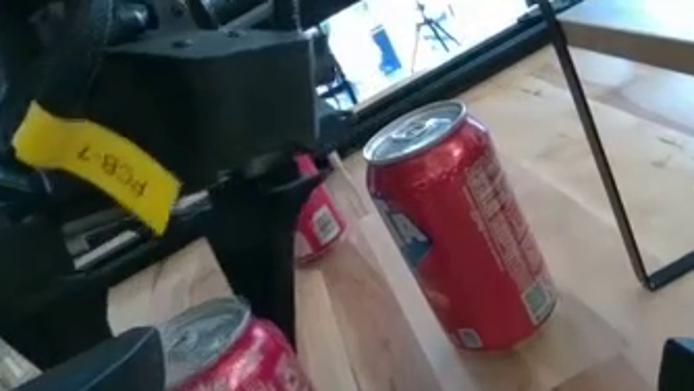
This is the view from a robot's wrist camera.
[INFO] pixel (464, 219) z-depth (inches): 12
[INFO] farther-by pixel (636, 219) vs pixel (620, 389) (inches): 4
[INFO] pixel (645, 354) camera depth (inches): 12
[INFO] pixel (59, 213) depth value (inches): 8
[INFO] camera depth of pixel (638, 102) (inches): 21
[INFO] depth of pixel (82, 342) (inches): 9
